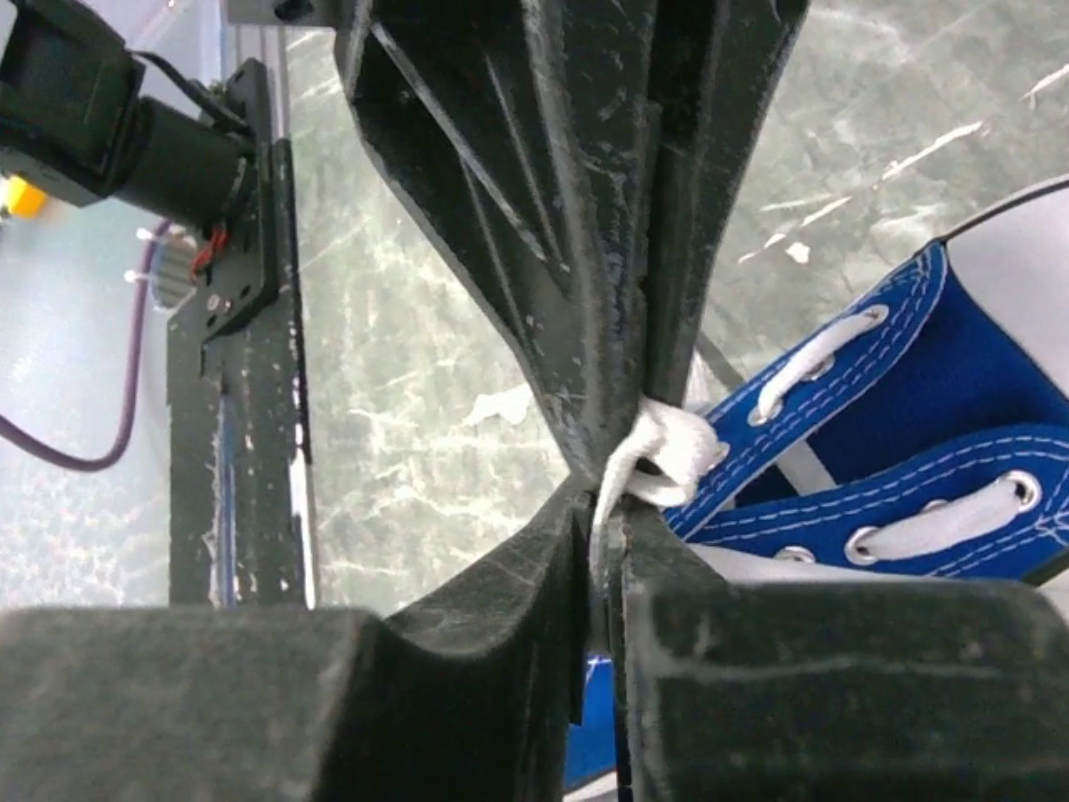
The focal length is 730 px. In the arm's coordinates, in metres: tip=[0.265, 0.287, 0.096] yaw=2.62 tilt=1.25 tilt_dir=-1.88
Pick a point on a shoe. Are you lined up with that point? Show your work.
Shoe: pixel (1006, 430)
Spot straight below the gripper: (768, 534)
Gap right in the picture ≈ 0.072 m
Gap up in the picture ≈ 0.010 m
Picture right, in the arm's axes = (cos(yaw), sin(yaw)) = (cos(2.62), sin(2.62)) = (-0.867, 0.498)
Picture up, in the arm's axes = (-sin(yaw), cos(yaw)) = (-0.498, -0.867)
Move = gap right * picture right + gap up * picture up = 0.072 * (-0.867, 0.498) + 0.010 * (-0.498, -0.867) = (-0.067, 0.027) m
New position = tip + move = (0.265, 0.287) + (-0.067, 0.027) = (0.198, 0.314) m
Distance to move = sqrt((-0.067)^2 + 0.027^2) = 0.072 m
Lined up (within 0.02 m)? 0.072 >= 0.02, so no
